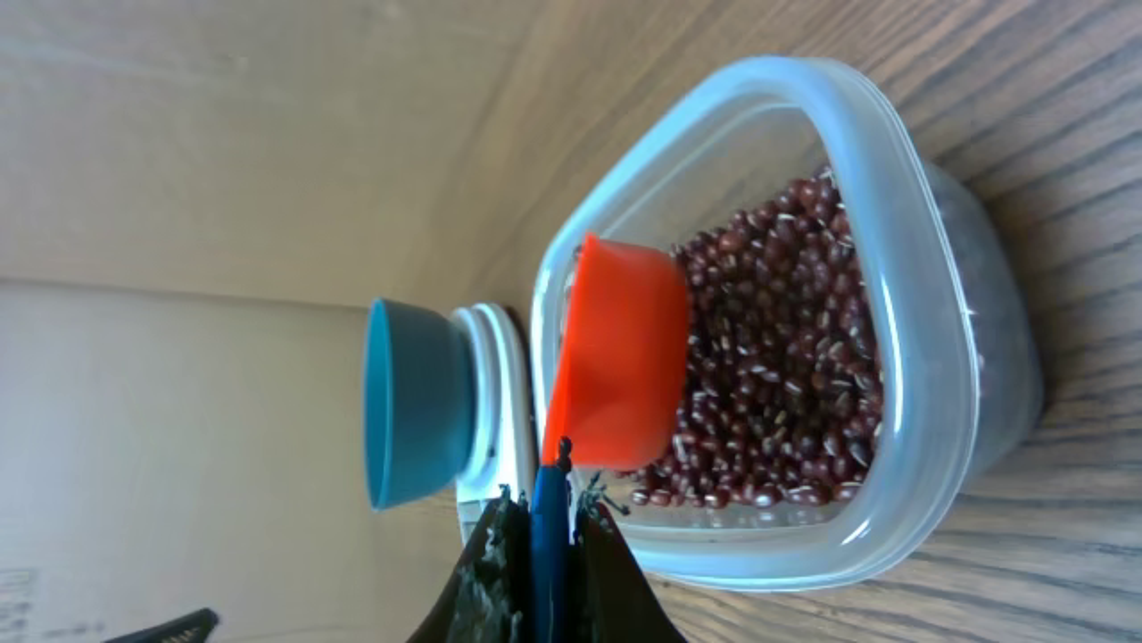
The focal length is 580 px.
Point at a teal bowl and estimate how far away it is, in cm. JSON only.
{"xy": [418, 358], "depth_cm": 40.5}
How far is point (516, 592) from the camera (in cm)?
6.6
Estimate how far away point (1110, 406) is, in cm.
12.8
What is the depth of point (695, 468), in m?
0.199
